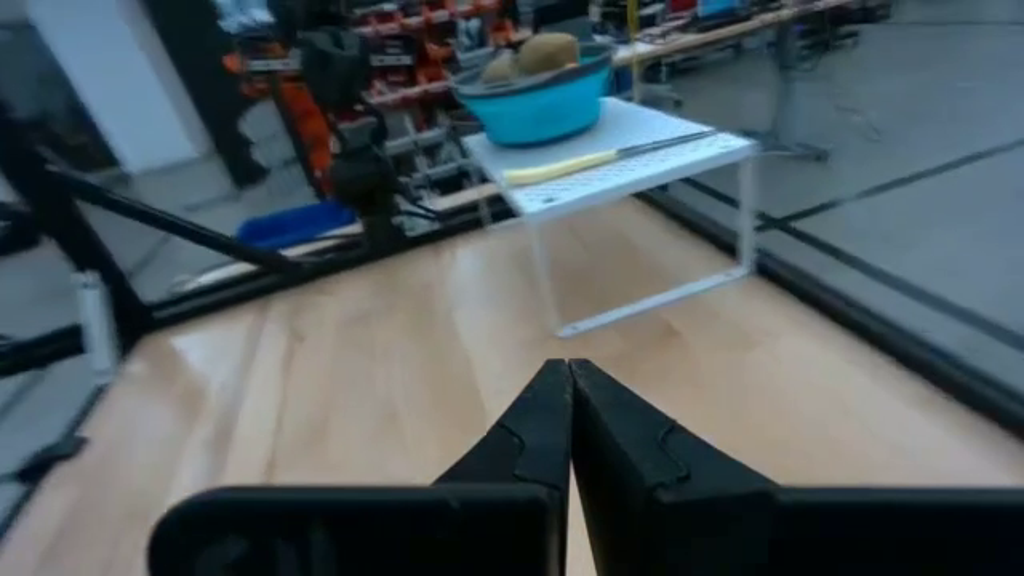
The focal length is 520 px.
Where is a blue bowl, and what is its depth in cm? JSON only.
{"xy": [538, 109], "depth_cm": 53.8}
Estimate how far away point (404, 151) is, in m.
2.234
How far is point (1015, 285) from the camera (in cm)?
165.4
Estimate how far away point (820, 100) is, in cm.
360.2
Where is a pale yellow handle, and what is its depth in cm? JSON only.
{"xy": [524, 176], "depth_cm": 48.3}
